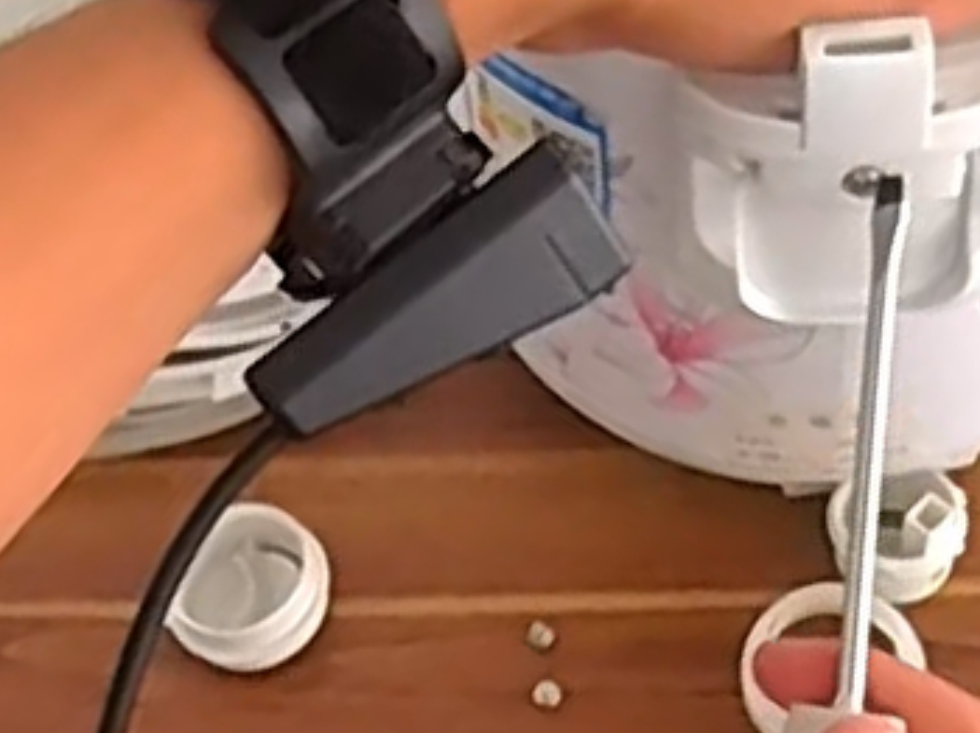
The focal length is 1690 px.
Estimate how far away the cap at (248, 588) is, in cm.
44.7
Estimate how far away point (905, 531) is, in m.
0.43
